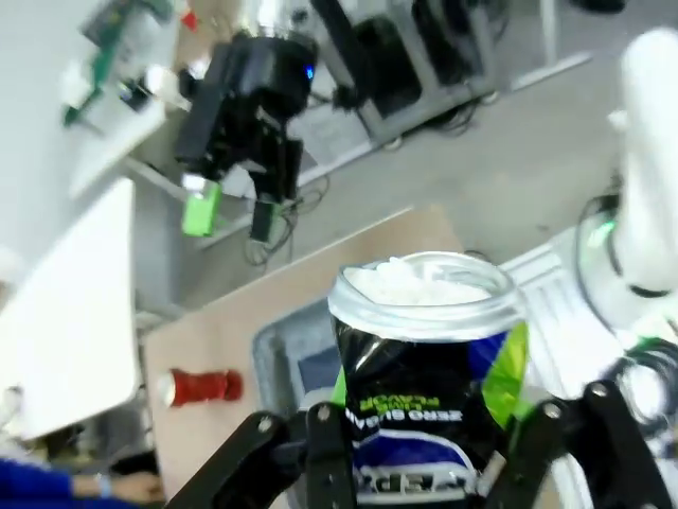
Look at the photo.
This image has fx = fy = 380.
For pixel (140, 235) and pixel (67, 300), whose distance to the camera is larger? -> pixel (140, 235)
Pixel (417, 32) vs pixel (418, 231): is the first one farther from the camera? Yes or no? -> yes
Range to pixel (393, 352) in cm? A rough figure will do. Spell it out. -> nine centimetres
